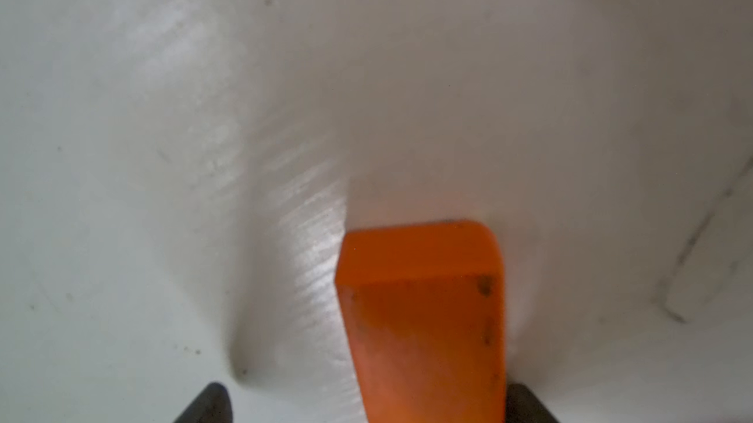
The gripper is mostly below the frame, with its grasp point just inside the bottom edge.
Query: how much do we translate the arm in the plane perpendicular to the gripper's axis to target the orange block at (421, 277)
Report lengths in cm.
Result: Right: 0.9 centimetres, up: 4.7 centimetres.
